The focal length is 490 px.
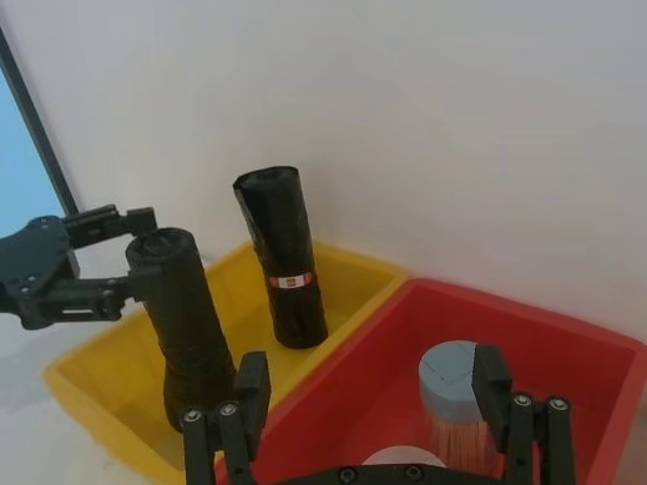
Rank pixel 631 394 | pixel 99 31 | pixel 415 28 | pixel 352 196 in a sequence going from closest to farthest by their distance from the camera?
pixel 631 394 → pixel 415 28 → pixel 352 196 → pixel 99 31

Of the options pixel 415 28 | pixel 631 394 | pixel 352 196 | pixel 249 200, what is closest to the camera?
pixel 631 394

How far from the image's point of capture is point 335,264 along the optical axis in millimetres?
438

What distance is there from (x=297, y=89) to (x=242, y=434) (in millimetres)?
319

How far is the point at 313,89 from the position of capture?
15.40 inches

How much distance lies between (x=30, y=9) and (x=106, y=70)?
0.467 feet

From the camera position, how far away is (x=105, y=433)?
0.973 ft

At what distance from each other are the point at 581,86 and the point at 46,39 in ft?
1.996

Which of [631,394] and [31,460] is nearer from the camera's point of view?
[631,394]

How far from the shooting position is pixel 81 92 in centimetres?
61.8

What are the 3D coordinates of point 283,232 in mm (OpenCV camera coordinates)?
(-29, -7, 370)

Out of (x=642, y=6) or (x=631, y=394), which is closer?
(x=642, y=6)

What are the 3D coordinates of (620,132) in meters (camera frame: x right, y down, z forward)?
(0.166, -0.061, 0.265)

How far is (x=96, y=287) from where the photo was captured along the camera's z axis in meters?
0.267

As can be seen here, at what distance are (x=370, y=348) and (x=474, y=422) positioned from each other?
0.319 ft

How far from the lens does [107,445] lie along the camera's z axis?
11.43 inches

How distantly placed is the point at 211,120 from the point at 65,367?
0.257 m

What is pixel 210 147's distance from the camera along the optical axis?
1.665 feet

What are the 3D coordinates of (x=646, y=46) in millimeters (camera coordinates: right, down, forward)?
(163, -99, 239)

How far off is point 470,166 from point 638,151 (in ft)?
0.339

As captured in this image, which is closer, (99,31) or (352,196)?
(352,196)

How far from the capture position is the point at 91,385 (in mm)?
374

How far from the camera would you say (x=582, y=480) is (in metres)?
0.284
